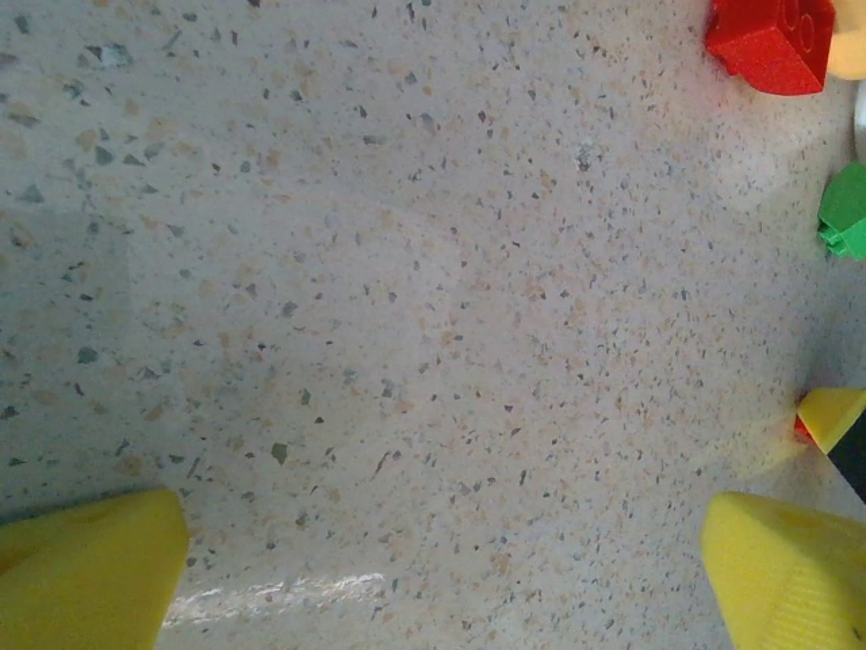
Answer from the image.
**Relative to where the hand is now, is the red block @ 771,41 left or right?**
right

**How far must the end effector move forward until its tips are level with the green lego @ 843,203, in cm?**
approximately 19.3 cm

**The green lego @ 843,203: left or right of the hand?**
right

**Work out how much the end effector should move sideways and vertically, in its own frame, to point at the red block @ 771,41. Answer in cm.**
11.0 cm to the right / 7.8 cm up

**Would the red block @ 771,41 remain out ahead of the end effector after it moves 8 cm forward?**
yes

